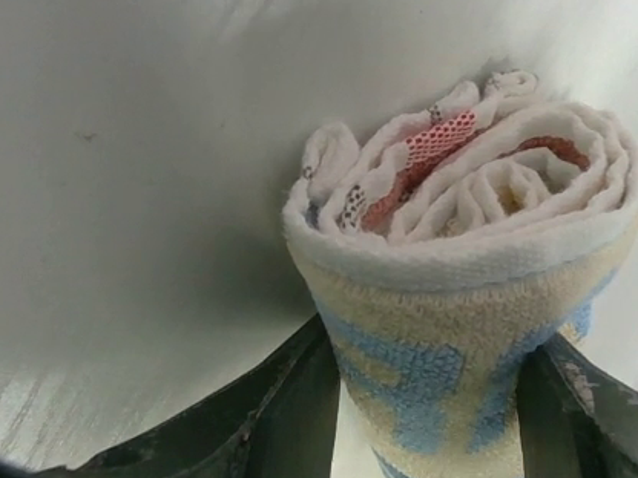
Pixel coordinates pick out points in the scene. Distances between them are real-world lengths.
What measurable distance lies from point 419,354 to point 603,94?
0.107 metres

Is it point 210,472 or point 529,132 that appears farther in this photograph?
point 529,132

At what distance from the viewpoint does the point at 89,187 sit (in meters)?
0.096

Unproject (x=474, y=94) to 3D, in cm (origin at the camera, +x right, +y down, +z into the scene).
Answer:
(3.2, -3.0, 13.4)

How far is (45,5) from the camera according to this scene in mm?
79

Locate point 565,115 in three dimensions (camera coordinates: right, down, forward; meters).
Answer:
(0.050, -0.025, 0.128)

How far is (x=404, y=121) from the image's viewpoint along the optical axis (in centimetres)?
12.7

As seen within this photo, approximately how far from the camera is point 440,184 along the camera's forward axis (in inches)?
5.09

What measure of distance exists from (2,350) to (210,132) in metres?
0.043

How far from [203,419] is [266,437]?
0.036ft

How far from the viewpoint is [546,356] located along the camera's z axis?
106mm

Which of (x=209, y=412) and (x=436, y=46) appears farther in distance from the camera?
(x=436, y=46)

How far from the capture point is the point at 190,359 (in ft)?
0.430

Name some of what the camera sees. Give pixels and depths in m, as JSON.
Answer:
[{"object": "rolled towel", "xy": [471, 207], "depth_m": 0.120}]

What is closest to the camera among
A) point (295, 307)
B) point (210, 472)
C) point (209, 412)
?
point (210, 472)

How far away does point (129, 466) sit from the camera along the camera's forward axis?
0.231 ft

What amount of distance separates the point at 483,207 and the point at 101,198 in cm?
6.4

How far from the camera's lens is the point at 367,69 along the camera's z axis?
0.114 m
